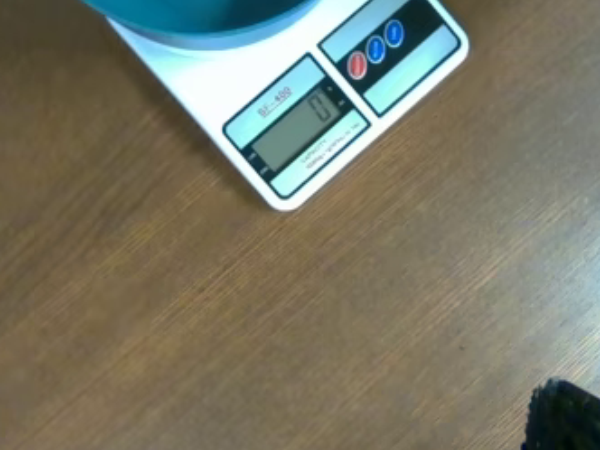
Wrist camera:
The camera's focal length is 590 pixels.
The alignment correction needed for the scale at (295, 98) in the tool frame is 1.6 cm to the right and 2.4 cm down.
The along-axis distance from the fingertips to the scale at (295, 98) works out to 25.6 cm.
